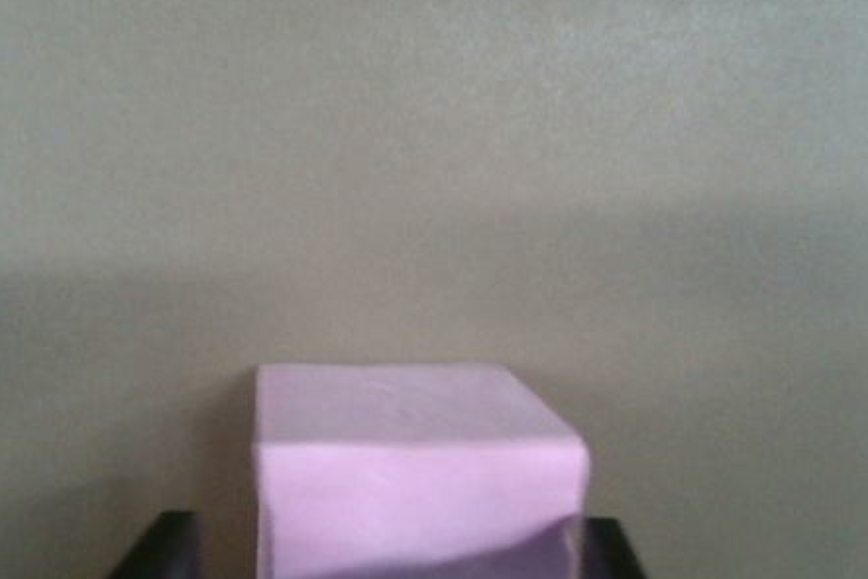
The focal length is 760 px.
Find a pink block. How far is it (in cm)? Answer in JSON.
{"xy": [421, 485], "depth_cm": 14.2}
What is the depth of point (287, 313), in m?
0.19
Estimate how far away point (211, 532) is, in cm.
19.3
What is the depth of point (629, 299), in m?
0.21
